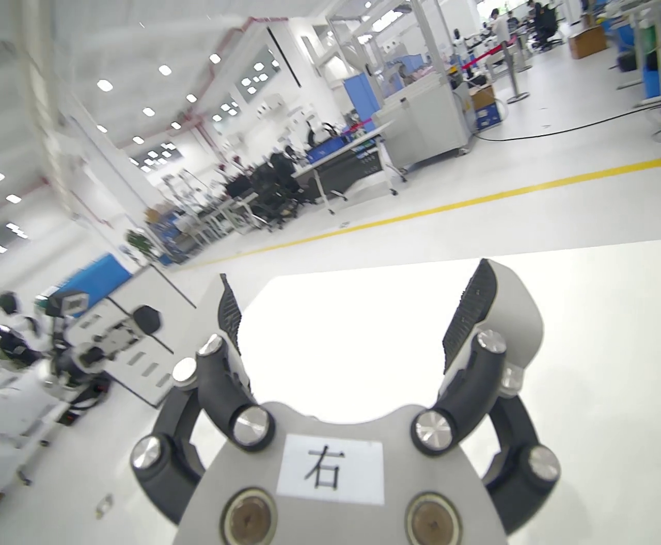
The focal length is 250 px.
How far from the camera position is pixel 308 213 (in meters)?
4.078

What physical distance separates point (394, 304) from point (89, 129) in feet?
20.072

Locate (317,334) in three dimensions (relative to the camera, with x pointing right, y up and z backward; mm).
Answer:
(-34, -149, -482)

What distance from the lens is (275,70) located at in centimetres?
567.8

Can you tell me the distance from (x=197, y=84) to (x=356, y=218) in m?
5.703

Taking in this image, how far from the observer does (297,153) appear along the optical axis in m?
4.125

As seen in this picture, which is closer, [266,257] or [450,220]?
[450,220]

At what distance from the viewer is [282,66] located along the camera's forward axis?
562.0cm

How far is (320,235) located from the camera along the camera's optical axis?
299.3cm

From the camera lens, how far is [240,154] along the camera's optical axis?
6.562 meters

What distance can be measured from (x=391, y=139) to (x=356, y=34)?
113.0 centimetres

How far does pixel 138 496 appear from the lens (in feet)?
1.260

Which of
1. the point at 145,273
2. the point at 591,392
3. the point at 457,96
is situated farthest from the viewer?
the point at 457,96

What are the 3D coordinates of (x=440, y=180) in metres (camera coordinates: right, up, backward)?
(1.036, 0.762, -2.432)

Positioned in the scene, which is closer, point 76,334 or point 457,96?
point 76,334

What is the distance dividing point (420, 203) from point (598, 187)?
121.2 cm

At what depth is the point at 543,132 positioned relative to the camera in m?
2.101

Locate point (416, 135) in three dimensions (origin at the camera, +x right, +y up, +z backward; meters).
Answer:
(0.920, 1.382, -2.767)

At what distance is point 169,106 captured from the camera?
553.9 centimetres

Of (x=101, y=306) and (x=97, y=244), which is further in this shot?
(x=97, y=244)

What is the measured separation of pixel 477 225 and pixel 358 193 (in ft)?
6.879

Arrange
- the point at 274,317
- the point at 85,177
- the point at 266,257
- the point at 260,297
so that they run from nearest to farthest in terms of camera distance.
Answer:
1. the point at 274,317
2. the point at 260,297
3. the point at 266,257
4. the point at 85,177

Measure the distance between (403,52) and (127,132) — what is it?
6262 mm
